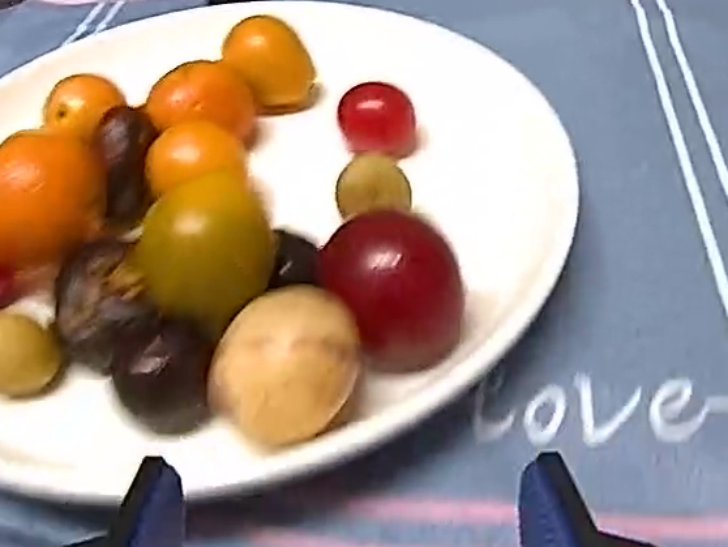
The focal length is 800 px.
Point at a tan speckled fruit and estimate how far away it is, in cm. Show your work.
Pixel: (285, 370)
Edges: (251, 438), (324, 291)
Apparent span = √((324 − 251)² + (438 − 291)²) = 164 px
Actual span ≈ 4.0 cm
Distance = focal length × actual span ÷ apparent span = 800 × 4.0 ÷ 164 = 19.5 cm
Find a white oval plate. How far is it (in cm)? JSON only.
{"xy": [495, 170], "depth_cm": 27.3}
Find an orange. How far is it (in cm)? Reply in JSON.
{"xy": [45, 182], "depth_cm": 22.9}
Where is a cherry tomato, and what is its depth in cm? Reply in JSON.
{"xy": [379, 123], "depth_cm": 28.8}
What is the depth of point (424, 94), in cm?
31.3
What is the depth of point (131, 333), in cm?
21.9
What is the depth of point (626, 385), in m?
0.214
